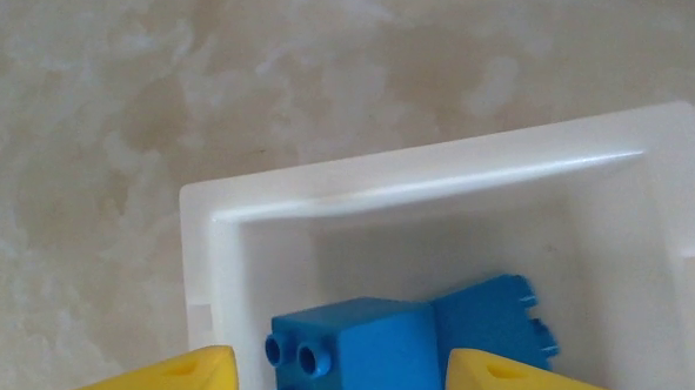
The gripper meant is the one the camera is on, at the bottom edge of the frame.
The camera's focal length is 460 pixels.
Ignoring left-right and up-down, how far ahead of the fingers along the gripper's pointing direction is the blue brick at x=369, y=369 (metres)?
0.020 m forward.

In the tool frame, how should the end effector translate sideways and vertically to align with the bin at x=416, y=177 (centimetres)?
It's 1.7 cm right and 3.0 cm up in the gripper's frame.

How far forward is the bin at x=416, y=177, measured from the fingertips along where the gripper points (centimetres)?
3.0 cm more.

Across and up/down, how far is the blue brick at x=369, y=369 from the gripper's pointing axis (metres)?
Move 0.007 m right and 0.020 m down.

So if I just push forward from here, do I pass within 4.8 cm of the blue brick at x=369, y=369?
Yes.

